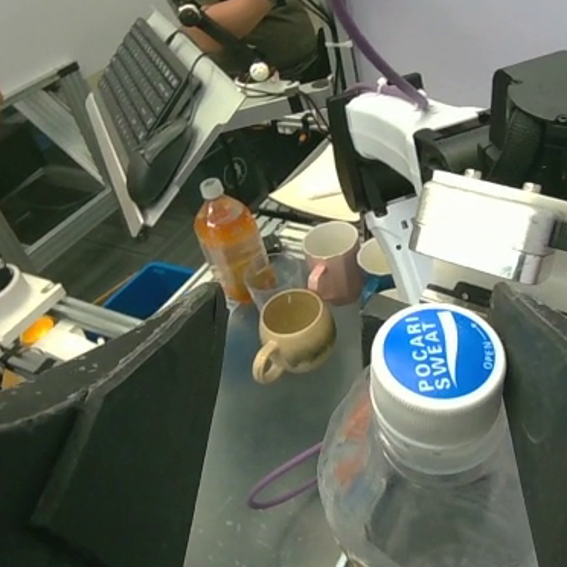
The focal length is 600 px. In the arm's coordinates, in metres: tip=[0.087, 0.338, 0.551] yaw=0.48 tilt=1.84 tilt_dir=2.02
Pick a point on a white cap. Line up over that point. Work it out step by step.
White cap: at (436, 354)
Where the gripper would land: (369, 392)
Gap right in the picture ≈ 0.019 m
Gap up in the picture ≈ -0.024 m (measured parallel to the ground, though from here the point appears above the landing spot)
Picture right, in the arm's axes = (cos(yaw), sin(yaw)) = (cos(0.48), sin(0.48)) = (0.887, 0.462)
Picture up, in the arm's axes = (-sin(yaw), cos(yaw)) = (-0.462, 0.887)
Move = gap right × picture right + gap up × picture up = 0.019 × (0.887, 0.462) + (-0.024) × (-0.462, 0.887) = (0.028, -0.013) m
New position = tip + move = (0.087, 0.338) + (0.028, -0.013) = (0.115, 0.325) m
Length of the move = √(0.028² + (-0.013)²) = 0.031 m
Lined up already (within 0.02 m)? 0.031 ≥ 0.02, so no
